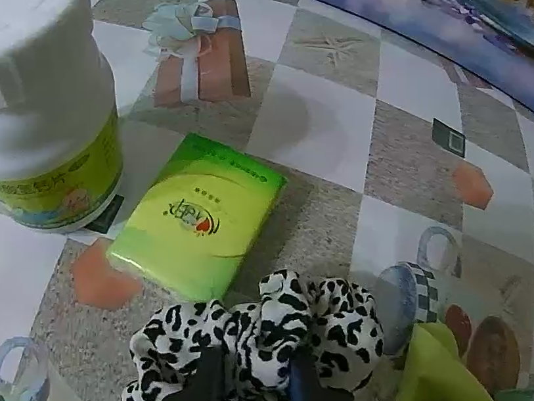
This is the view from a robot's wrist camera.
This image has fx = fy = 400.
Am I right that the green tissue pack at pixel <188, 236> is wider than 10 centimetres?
no
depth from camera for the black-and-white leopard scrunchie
Its depth is about 13 centimetres.
